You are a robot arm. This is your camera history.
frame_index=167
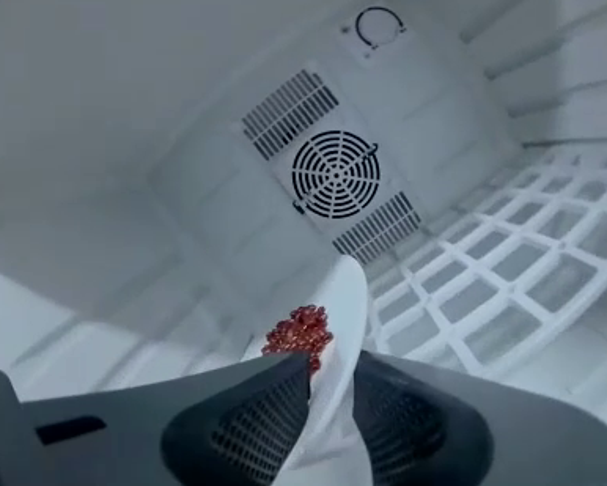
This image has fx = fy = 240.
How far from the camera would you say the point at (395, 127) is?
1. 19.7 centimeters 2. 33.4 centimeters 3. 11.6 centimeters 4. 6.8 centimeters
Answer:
1.
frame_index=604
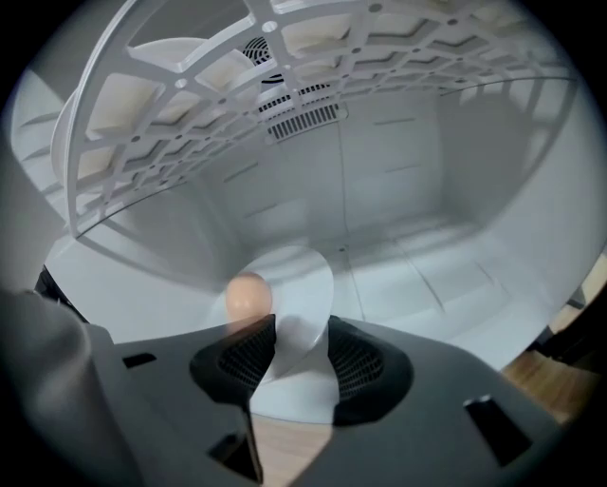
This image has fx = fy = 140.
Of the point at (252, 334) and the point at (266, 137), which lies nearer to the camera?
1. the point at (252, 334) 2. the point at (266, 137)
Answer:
1.
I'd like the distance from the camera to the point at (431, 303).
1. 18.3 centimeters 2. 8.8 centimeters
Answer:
2.
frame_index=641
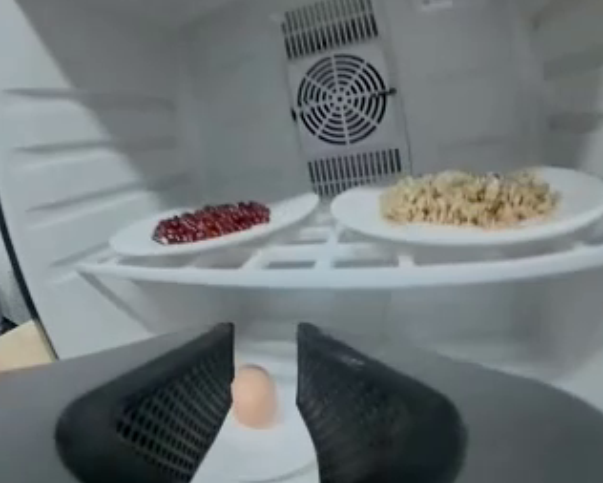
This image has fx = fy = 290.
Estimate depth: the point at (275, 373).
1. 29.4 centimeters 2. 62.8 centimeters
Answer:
1.
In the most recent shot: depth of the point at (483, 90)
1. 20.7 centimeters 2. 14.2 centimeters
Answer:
1.
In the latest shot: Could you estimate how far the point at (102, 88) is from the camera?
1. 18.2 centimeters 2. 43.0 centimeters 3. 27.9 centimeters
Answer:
1.
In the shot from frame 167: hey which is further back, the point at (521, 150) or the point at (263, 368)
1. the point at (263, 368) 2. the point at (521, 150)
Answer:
2.
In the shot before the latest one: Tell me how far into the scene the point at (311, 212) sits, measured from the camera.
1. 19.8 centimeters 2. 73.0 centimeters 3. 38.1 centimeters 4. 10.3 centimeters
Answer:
1.
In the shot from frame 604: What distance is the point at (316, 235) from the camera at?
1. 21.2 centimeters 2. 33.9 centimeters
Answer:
1.
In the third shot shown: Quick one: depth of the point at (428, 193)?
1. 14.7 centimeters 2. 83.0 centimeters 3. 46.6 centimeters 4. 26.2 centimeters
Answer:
1.
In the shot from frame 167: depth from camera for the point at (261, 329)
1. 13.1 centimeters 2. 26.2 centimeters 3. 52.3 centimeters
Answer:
2.
